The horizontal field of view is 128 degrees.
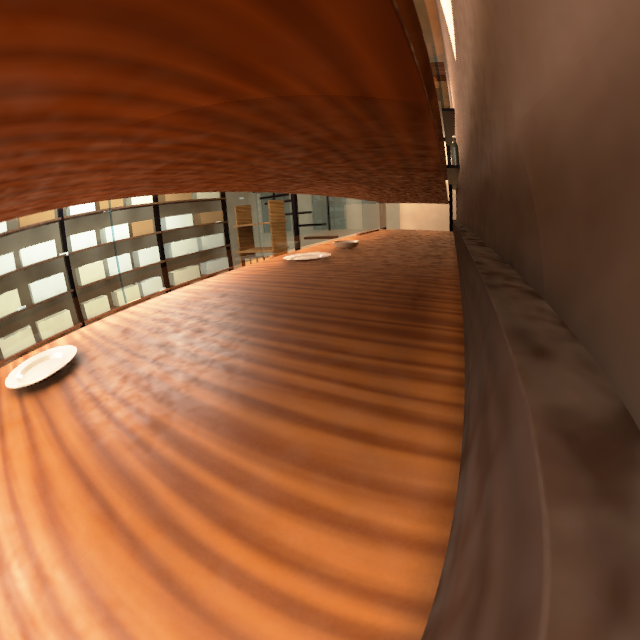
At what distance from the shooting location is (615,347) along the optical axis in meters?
0.092

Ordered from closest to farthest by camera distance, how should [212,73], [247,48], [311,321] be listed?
[247,48] → [212,73] → [311,321]

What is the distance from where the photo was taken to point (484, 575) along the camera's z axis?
6.9 cm

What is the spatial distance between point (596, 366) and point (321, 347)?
0.444 meters

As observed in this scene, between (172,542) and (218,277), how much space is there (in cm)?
119.3

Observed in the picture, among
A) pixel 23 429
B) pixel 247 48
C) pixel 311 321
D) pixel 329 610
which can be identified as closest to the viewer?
pixel 329 610

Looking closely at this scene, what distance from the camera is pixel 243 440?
0.304m

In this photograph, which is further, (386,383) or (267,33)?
(386,383)

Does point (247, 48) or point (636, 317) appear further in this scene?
point (247, 48)

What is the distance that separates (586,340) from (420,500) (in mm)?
190

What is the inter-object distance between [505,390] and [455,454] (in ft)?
0.537

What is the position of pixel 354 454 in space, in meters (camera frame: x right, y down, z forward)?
(0.036, 0.141, 0.277)

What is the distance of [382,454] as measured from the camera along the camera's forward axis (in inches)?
10.76

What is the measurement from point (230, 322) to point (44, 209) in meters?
0.609

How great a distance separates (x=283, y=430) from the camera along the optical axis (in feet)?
1.049

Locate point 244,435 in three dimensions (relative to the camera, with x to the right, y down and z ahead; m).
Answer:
(-0.089, 0.137, 0.312)

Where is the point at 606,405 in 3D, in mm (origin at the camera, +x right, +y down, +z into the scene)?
(131, 39, 79)

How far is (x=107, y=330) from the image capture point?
0.683 meters

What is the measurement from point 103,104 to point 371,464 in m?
0.448

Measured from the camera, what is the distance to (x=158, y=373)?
1.487ft

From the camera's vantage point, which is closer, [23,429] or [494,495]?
[494,495]

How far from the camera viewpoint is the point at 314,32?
0.435ft

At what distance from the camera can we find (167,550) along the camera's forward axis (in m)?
0.163
